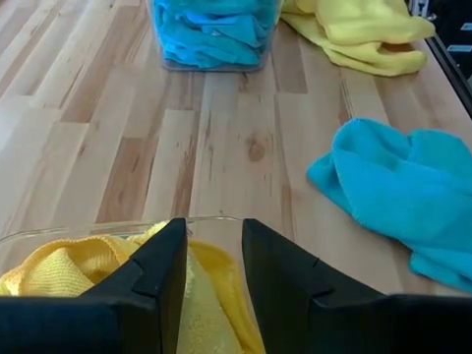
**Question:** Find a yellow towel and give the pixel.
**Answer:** [85, 265]

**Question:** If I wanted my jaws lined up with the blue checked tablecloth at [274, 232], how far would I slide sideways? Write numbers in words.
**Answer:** blue checked tablecloth not visible

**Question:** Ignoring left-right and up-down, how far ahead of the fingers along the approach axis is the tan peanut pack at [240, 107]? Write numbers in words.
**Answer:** no tan peanut pack visible

